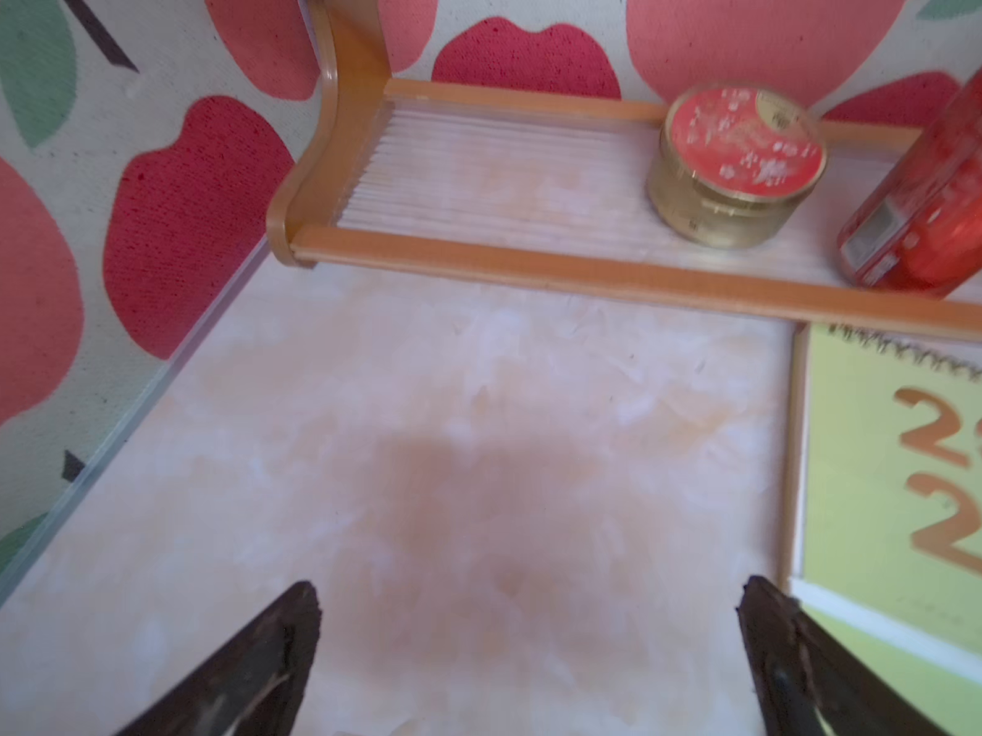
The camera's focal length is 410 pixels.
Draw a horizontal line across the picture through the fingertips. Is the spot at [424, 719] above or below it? below
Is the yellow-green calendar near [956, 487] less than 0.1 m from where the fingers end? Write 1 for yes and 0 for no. 0
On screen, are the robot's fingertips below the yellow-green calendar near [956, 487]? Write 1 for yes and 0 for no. 1
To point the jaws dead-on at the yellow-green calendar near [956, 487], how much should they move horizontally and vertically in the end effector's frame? right: 0.192 m / down: 0.040 m
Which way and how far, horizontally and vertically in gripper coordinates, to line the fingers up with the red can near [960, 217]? right: 0.205 m / up: 0.057 m
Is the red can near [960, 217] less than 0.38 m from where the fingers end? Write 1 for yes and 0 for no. 1
